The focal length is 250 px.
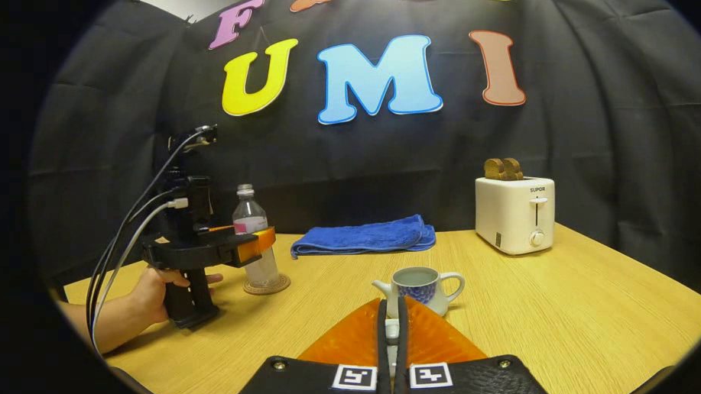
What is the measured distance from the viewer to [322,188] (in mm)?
710

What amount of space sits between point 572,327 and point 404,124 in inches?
24.77

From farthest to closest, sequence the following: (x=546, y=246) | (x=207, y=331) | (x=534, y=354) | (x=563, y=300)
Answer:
(x=546, y=246), (x=207, y=331), (x=563, y=300), (x=534, y=354)

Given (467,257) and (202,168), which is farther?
(202,168)

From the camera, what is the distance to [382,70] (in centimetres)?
61.7

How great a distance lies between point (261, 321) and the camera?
29.3 centimetres

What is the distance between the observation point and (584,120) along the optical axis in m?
0.432

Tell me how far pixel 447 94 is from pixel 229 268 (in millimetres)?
760

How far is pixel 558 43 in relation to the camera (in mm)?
424

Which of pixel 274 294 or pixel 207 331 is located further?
pixel 274 294

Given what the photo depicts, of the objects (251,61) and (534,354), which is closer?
(534,354)

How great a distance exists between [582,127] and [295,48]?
960mm

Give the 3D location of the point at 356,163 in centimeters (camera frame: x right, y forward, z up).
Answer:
(1.6, 67.2, 10.7)

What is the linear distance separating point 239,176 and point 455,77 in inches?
29.97

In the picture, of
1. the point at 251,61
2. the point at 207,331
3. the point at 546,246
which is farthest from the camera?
the point at 251,61

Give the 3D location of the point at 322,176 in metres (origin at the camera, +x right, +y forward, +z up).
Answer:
(-0.083, 0.703, 0.068)

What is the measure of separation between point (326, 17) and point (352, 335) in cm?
95.8

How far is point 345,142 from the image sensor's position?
67.0cm

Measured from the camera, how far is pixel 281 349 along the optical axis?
0.231 metres

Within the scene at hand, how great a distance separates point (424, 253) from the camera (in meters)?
0.508

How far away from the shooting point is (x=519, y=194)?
368 mm

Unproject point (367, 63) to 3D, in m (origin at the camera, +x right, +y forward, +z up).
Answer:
(0.034, 0.624, 0.446)

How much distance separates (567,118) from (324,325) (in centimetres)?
84.1
